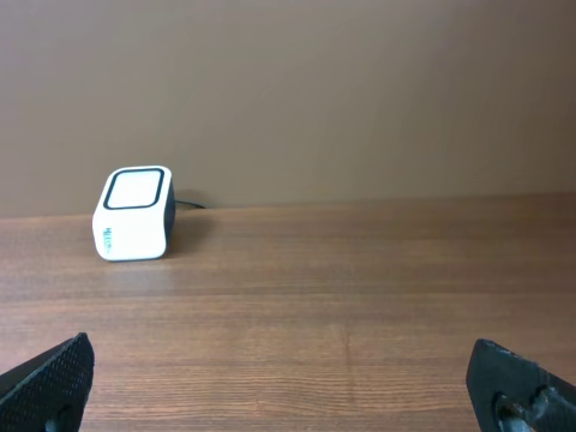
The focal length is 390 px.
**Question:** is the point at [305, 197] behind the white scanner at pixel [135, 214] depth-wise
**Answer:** Yes

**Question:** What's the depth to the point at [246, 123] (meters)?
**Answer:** Somewhere near 0.579 meters.

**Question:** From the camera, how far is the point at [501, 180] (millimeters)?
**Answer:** 630 millimeters.

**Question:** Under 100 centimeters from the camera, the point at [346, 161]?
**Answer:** Yes

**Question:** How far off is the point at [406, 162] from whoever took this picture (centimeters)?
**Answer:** 61.3 centimeters, roughly.

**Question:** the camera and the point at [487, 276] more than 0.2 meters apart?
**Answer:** Yes

